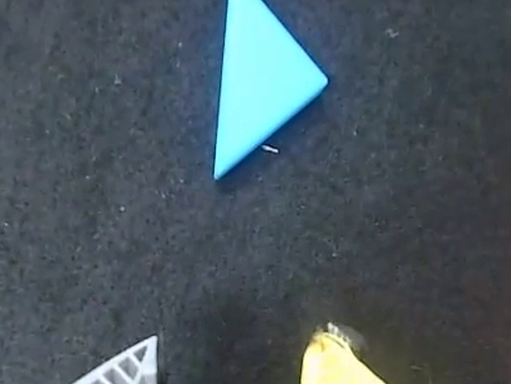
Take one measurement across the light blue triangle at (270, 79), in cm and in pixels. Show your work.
True size ≈ 2.5 cm
Edge pixels: (221, 75), (327, 85)
Size in the image = √((327 − 221)² + (85 − 75)²) = 106 px
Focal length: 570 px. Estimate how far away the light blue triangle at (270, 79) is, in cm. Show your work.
Distance = focal length × true size / size in the image = 570 × 2.5 / 106 = 13.4 cm
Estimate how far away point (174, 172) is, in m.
0.145
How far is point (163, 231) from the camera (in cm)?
14.5
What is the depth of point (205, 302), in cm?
14.5
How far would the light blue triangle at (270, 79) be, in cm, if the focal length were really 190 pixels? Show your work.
Distance = focal length × true size / size in the image = 190 × 2.5 / 106 = 4.5 cm
